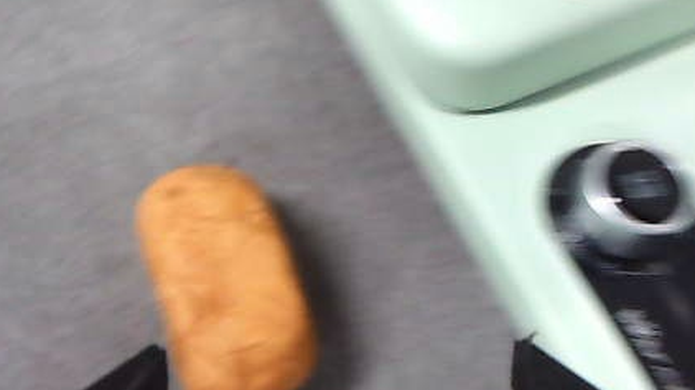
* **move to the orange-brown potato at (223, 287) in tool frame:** left: 3.8 cm, down: 4.4 cm, forward: 10.8 cm
